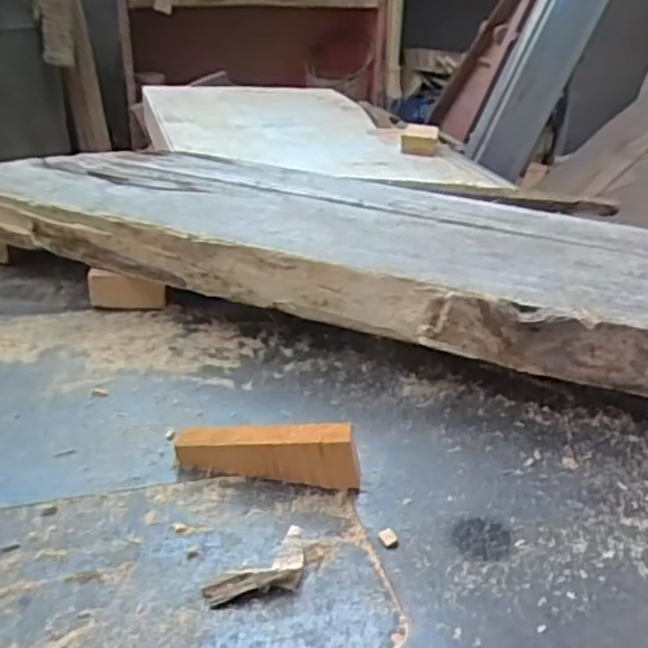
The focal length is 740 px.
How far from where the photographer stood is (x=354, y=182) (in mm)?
733

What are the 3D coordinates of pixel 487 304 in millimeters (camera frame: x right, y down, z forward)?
(104, -12, 466)

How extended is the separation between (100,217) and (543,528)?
0.404 meters

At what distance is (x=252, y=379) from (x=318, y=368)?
4.8 cm

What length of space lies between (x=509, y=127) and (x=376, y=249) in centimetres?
82.0

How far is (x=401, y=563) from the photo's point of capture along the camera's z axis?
1.153 ft

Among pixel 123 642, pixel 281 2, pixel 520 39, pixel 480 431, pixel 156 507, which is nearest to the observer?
pixel 123 642

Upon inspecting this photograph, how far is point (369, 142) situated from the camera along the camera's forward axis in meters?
1.167

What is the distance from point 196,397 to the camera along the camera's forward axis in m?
0.489

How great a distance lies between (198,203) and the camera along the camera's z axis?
0.636 m

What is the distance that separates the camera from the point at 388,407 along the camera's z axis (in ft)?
1.575

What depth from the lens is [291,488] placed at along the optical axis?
40.4 cm

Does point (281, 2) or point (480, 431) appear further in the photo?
point (281, 2)

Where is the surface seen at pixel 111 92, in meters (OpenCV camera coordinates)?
(-0.630, -0.686, 2.298)

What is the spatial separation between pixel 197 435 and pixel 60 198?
292 millimetres

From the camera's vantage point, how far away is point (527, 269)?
1.741 ft

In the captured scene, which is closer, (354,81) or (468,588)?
(468,588)

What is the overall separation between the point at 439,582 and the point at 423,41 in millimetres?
2446

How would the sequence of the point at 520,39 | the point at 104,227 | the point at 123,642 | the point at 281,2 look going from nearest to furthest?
the point at 123,642 < the point at 104,227 < the point at 520,39 < the point at 281,2

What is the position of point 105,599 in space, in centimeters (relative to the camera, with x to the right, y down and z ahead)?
(-9.8, 12.4, 33.1)

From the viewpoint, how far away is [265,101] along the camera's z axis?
144.8 cm

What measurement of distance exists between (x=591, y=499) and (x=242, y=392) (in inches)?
9.10

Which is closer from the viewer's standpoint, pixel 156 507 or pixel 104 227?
pixel 156 507
